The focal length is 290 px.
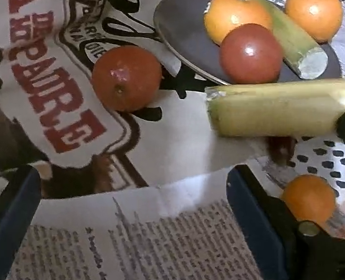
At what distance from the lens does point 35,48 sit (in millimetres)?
219

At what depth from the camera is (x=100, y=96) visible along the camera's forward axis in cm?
18.8

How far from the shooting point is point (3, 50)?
0.193 m

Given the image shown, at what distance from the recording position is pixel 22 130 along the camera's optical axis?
17.3cm

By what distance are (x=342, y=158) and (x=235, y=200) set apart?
5.70 inches

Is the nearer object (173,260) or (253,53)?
(173,260)

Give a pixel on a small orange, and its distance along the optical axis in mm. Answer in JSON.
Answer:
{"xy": [308, 199], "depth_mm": 148}

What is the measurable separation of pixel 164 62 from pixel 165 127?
6.9cm

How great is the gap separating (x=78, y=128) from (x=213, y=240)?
0.110 m

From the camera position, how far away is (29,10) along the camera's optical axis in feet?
0.646

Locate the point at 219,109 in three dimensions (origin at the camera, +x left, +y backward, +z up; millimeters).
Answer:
(-29, -179, 18)

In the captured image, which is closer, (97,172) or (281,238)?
(281,238)

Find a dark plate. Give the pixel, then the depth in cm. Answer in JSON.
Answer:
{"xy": [177, 23], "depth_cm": 26.1}

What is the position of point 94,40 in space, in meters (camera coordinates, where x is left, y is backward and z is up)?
(0.069, -0.245, 0.089)

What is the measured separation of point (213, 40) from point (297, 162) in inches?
4.84

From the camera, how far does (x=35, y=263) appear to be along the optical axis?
0.393 ft

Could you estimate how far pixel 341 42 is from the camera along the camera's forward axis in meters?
0.325

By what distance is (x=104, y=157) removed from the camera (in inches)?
6.91

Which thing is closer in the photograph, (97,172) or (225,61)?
(97,172)
